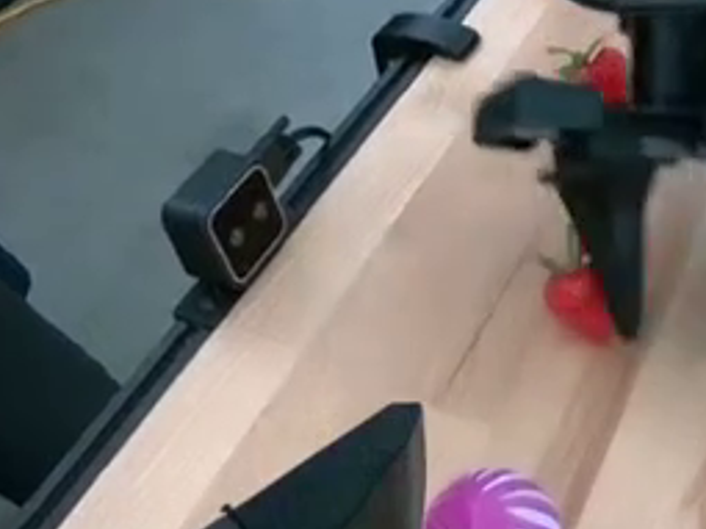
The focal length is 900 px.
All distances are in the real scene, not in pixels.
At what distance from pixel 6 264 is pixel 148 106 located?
108.4 centimetres

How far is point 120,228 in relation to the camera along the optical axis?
1.724 meters

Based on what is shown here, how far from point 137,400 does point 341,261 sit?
0.360 feet

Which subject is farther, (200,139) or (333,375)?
(200,139)

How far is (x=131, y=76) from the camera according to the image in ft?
6.693

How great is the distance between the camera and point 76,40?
2162 millimetres

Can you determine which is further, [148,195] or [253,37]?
[253,37]

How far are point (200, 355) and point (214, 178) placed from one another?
0.079 meters

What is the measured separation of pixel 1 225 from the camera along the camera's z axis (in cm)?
178.3

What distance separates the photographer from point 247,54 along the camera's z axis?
2032 millimetres

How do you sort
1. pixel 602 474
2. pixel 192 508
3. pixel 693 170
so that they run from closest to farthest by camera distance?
pixel 602 474, pixel 192 508, pixel 693 170

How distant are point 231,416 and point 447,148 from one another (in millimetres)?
184

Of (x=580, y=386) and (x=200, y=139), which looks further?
(x=200, y=139)

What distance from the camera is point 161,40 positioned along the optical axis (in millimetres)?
2113

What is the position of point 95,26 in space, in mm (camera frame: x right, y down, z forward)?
(-574, -544, 2195)

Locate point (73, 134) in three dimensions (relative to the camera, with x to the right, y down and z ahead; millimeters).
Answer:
(-547, -260, 1930)

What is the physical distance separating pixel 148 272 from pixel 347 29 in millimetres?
749

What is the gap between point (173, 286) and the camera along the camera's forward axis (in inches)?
62.82

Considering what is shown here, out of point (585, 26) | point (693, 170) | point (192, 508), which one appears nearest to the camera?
point (192, 508)

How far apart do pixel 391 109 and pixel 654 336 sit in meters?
0.207

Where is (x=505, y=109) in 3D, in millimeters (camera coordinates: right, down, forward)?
(57, -57, 329)

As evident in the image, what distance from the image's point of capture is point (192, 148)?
72.56 inches

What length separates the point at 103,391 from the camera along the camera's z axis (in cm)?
80.6
